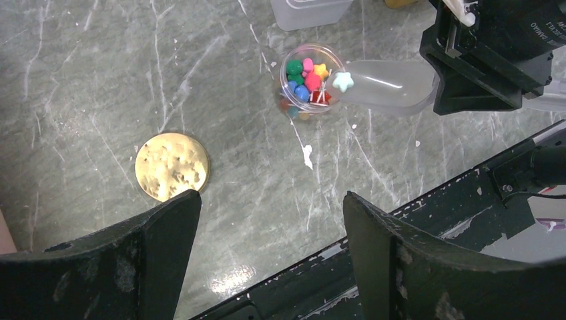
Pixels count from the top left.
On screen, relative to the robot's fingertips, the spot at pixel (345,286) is lower.
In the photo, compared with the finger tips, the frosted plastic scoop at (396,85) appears higher.
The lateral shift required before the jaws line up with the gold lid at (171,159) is 12.5 cm to the left.
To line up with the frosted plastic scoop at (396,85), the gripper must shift right.
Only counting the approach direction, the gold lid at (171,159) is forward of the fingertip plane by 13.3 cm.
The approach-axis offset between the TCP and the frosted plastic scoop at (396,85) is 17.5 cm.
